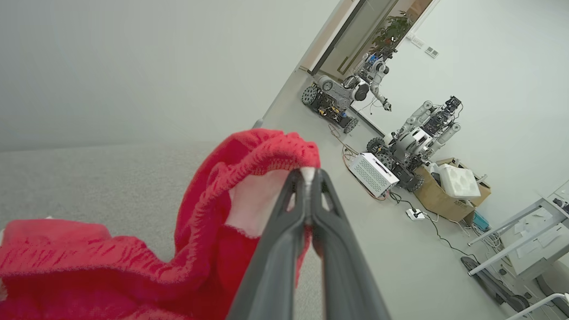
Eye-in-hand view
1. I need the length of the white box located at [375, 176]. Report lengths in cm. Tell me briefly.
The physical length of the white box located at [375, 176] comes to roughly 34.0 cm.
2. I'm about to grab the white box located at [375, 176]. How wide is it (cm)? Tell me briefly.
The breadth of the white box located at [375, 176] is about 21.3 cm.
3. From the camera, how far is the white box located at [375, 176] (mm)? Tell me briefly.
The distance between the lens and the white box located at [375, 176] is 2028 mm.
